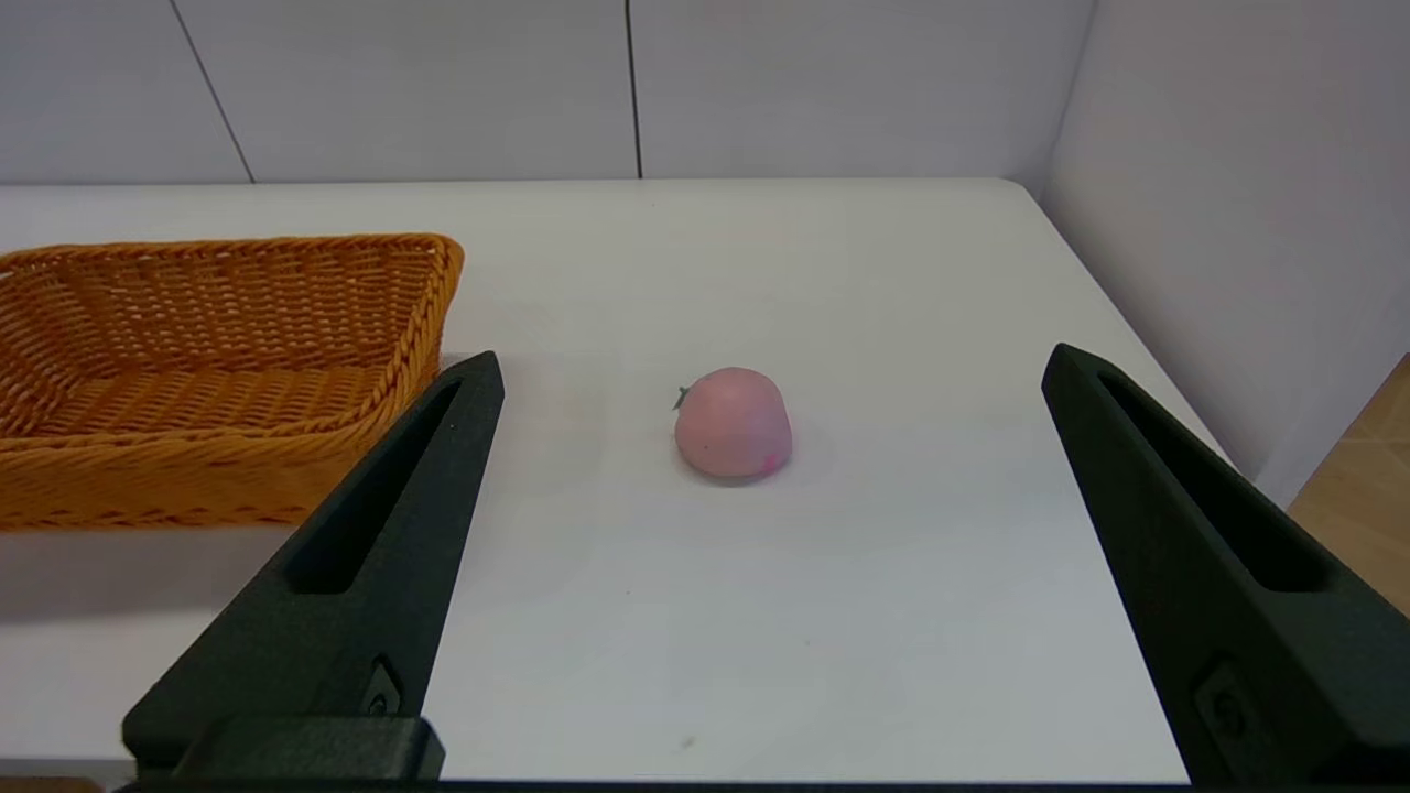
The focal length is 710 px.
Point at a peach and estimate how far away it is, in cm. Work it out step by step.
Position in the image: (734, 423)
Opposite edges: (717, 371), (745, 482)
Span in pixels = sqrt((745 - 717)^2 + (482 - 371)^2) = 114 px
Real span: about 5.8 cm
Distance = focal length * real span / span in pixels = 710 * 5.8 / 114 = 36.1 cm
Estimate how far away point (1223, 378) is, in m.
0.442
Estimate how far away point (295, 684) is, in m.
0.065
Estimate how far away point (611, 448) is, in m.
0.394
